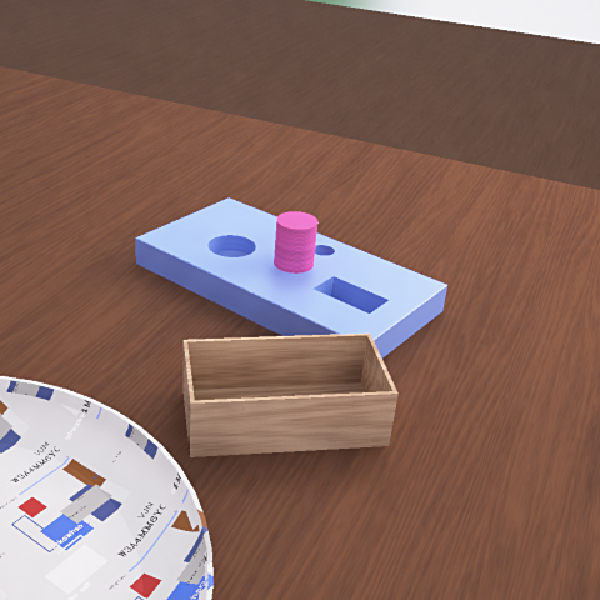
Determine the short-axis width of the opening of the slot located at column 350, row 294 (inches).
0.9
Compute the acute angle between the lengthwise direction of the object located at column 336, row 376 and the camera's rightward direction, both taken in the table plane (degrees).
11
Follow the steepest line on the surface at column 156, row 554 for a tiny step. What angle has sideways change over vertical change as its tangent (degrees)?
63
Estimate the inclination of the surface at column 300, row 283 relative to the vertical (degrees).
90
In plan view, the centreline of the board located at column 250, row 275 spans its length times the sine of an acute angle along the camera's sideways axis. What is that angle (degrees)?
56
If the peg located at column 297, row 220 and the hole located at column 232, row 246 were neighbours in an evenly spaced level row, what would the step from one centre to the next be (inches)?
1.8
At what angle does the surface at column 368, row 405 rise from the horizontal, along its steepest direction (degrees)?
90
